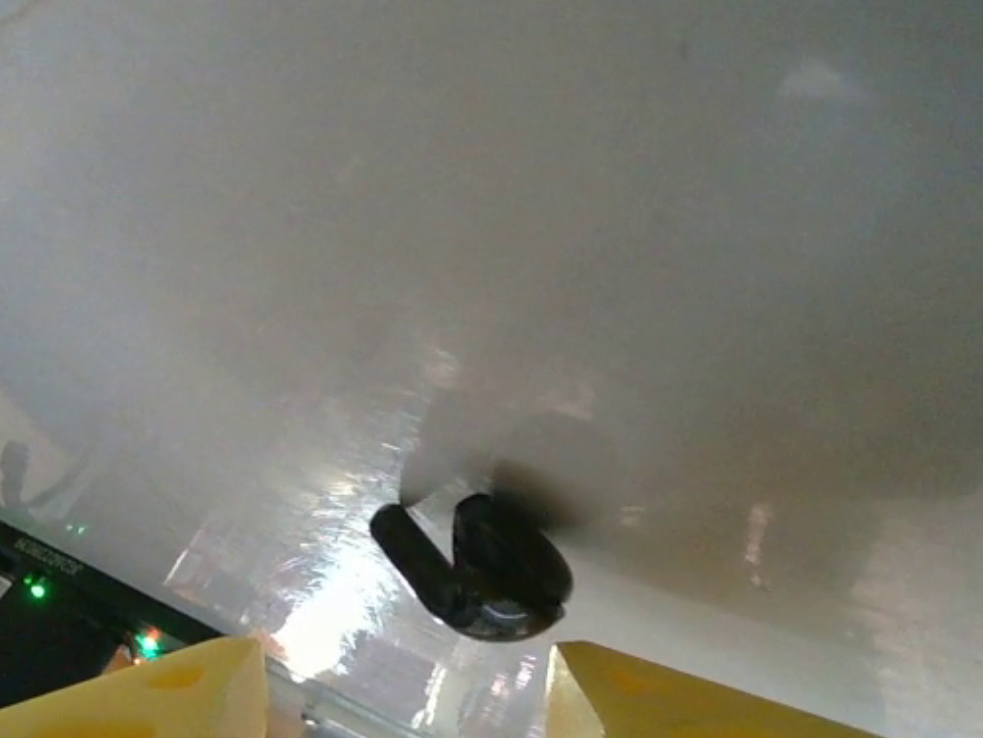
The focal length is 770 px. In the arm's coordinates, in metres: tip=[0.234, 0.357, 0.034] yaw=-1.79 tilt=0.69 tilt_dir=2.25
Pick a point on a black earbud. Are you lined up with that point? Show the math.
Black earbud: pixel (507, 583)
Spot straight below the gripper: (440, 608)
Error right in the image ≈ 0.006 m
Error up in the image ≈ 0.013 m
Image right, in the arm's axes = (cos(yaw), sin(yaw)) = (cos(-1.79), sin(-1.79)) = (-0.217, -0.976)
Image up, in the arm's axes = (-sin(yaw), cos(yaw)) = (0.976, -0.217)
Move = error right × image right + error up × image up = 0.006 × (-0.217, -0.976) + 0.013 × (0.976, -0.217) = (0.011, -0.009) m
New position = tip + move = (0.234, 0.357) + (0.011, -0.009) = (0.245, 0.348) m
Distance to move = √(0.011² + (-0.009)²) = 0.014 m
Lined up (within 0.02 m)? 0.014 < 0.02, so yes
